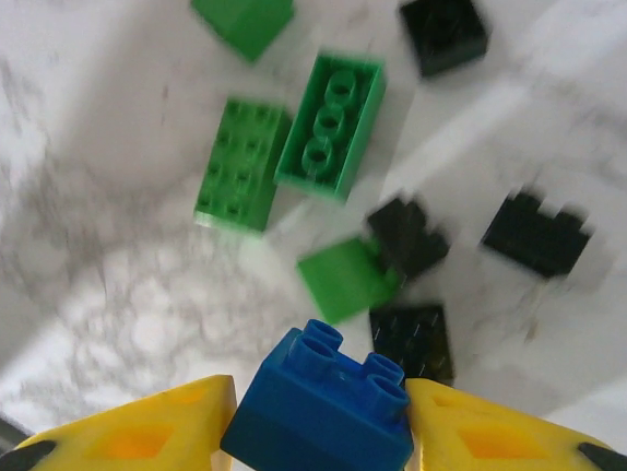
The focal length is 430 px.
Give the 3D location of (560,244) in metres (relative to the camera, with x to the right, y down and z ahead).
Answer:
(0.088, 0.003, 0.152)

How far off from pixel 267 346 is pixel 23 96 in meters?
0.236

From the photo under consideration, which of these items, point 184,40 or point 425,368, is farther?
point 184,40

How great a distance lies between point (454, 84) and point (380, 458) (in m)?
0.177

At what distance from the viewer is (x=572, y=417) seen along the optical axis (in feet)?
0.560

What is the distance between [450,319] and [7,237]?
269 mm

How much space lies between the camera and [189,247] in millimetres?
232

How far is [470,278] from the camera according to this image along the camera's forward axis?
0.189m

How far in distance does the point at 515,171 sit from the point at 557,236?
47mm

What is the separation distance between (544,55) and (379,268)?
122 millimetres

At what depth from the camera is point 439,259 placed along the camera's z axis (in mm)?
163

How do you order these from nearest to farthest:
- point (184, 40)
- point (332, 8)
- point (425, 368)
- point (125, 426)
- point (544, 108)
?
point (125, 426) → point (425, 368) → point (544, 108) → point (332, 8) → point (184, 40)

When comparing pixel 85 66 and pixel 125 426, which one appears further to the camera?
pixel 85 66

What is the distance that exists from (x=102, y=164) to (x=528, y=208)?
23.0 centimetres

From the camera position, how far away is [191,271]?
22.9 centimetres

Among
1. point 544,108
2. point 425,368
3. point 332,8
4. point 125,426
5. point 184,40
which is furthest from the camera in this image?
point 184,40

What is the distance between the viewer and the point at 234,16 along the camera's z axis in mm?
206

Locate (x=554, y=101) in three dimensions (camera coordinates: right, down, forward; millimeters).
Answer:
(107, -60, 188)

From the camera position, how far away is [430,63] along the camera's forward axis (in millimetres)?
186

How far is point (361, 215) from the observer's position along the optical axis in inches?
8.14

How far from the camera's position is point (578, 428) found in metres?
0.170

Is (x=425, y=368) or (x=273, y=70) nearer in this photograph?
(x=425, y=368)

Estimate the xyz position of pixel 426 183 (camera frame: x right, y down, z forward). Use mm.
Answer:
(53, -24, 200)
